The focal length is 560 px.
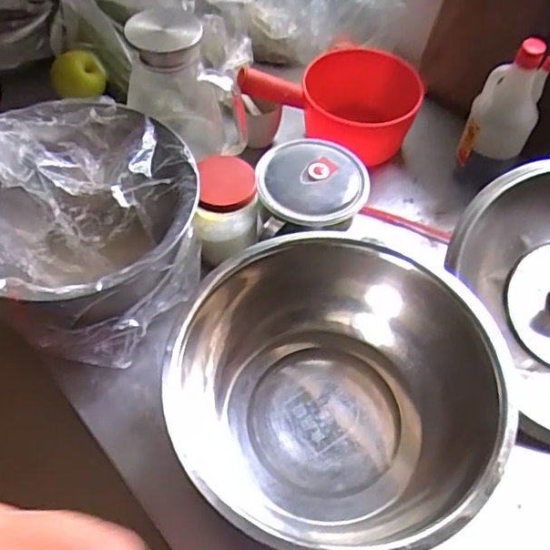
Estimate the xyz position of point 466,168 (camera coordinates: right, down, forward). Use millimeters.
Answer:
(287, -160, 835)

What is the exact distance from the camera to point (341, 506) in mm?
591

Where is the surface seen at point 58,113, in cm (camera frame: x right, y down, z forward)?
(-26.6, -19.9, 69.4)

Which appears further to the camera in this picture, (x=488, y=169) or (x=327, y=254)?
(x=488, y=169)

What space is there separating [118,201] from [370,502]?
16.89 inches

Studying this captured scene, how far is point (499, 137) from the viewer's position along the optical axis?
0.768 m

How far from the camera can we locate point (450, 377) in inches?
24.40

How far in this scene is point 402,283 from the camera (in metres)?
0.638

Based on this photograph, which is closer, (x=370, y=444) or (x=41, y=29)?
(x=370, y=444)

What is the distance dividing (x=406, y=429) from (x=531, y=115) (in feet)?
1.473

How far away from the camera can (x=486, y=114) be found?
2.464 feet

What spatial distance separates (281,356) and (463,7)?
0.589m

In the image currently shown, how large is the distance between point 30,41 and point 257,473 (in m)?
0.743

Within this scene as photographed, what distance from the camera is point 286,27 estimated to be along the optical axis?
933mm

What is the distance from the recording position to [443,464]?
56.2cm

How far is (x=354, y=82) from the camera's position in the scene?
860mm

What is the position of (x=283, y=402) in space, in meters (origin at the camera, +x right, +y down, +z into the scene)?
(0.010, 0.147, 0.656)

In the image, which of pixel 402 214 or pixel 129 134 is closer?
pixel 129 134

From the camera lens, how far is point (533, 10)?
2.572 feet

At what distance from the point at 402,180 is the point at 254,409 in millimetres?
426

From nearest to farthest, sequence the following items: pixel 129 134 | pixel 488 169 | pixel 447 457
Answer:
pixel 447 457 → pixel 129 134 → pixel 488 169

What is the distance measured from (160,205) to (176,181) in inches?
1.31

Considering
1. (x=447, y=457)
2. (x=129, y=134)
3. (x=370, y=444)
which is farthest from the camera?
(x=129, y=134)
